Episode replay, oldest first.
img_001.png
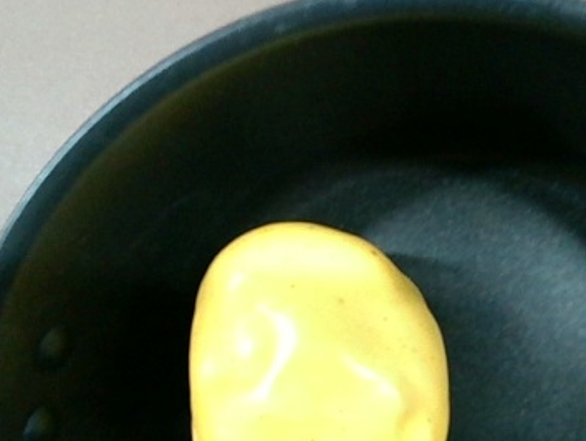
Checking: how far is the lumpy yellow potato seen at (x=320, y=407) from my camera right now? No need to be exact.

5 in

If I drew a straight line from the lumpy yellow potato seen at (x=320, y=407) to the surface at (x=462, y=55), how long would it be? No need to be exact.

3 in

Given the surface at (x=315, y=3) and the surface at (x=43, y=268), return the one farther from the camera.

The surface at (x=43, y=268)

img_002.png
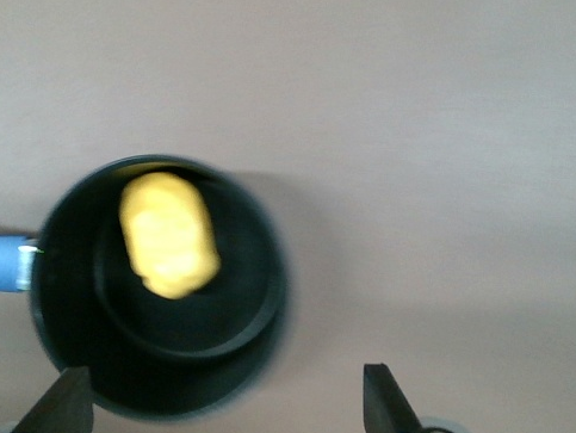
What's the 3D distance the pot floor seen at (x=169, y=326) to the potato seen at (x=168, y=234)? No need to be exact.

3 in

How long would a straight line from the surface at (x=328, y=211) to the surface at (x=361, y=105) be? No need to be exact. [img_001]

2 in

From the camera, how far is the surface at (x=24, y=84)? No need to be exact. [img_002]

14 in

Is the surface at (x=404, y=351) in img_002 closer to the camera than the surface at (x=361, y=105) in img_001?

No

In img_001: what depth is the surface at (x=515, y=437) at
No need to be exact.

7 in

